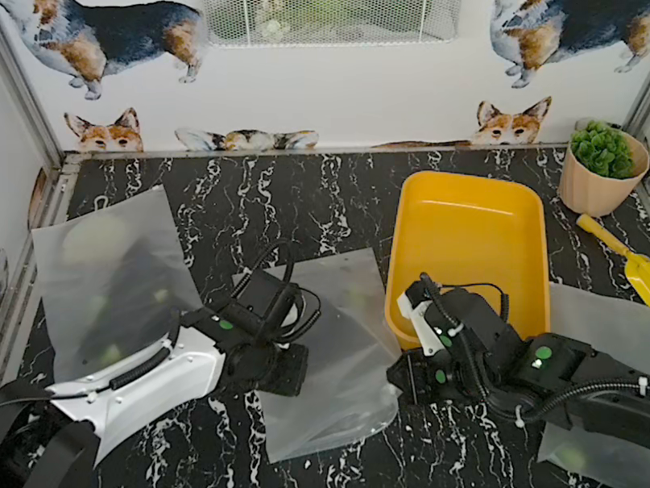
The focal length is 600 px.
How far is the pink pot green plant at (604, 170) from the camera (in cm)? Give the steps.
Physical size ≈ 17.3 cm
Opposite edges: (592, 217), (616, 124)
Size in the image = √((616 − 592)² + (217 − 124)²) = 96 px
Depth = focal length × physical size ÷ size in the image = 600 × 17.3 ÷ 96 = 108.1 cm
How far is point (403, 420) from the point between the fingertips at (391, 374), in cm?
11.3
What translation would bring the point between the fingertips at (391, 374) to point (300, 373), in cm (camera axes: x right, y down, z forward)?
-12.2, -1.2, -4.0
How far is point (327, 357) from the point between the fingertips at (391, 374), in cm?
13.1
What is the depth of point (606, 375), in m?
0.558
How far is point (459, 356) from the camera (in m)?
0.647
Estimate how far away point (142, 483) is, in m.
0.837
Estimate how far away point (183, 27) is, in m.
1.054
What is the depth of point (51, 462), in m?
0.435
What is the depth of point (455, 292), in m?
0.669
